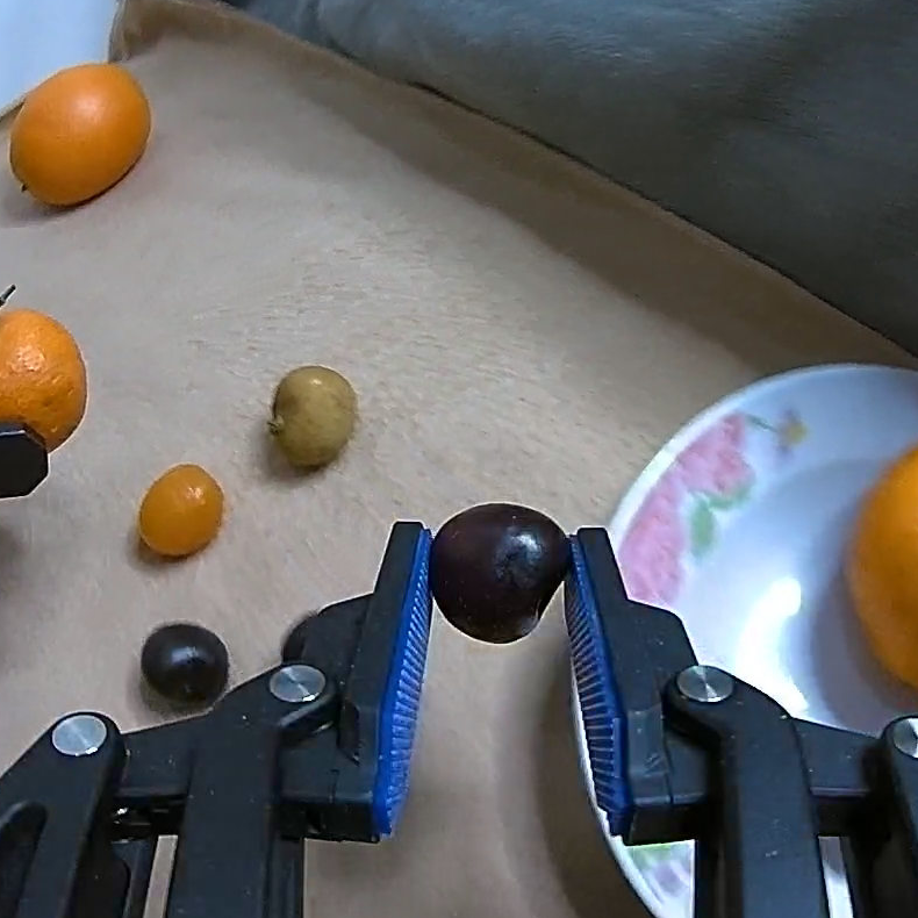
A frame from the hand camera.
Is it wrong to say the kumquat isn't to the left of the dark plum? yes
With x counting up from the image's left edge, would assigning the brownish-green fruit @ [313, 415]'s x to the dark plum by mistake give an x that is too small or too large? too small
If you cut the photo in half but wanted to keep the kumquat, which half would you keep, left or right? left
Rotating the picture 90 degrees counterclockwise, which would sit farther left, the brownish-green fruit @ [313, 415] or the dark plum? the brownish-green fruit
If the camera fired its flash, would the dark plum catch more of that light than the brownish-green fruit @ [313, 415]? yes
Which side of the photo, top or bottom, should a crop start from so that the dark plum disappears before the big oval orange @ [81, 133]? bottom
